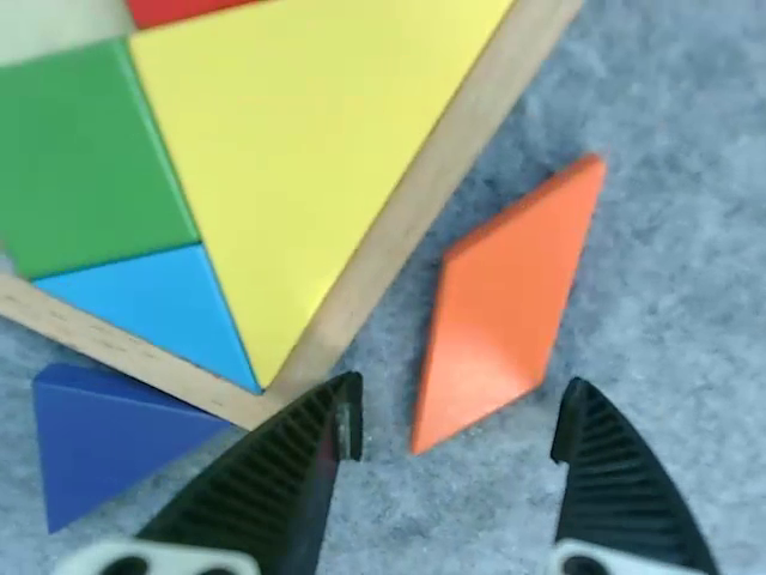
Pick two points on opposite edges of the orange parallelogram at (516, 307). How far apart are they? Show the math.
Actual size ≈ 2.7 cm
Edges: (438, 284), (559, 320)
Size in the image = √((559 - 438)² + (320 - 284)²) = 126 px
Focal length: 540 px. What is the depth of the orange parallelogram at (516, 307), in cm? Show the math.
Distance = focal length · actual size / size in the image = 540 · 2.7 / 126 = 11.6 cm
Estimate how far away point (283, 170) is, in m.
0.097
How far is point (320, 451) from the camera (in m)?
0.098
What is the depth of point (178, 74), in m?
0.090
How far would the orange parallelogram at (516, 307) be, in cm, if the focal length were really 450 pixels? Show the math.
Distance = focal length · actual size / size in the image = 450 · 2.7 / 126 = 9.6 cm
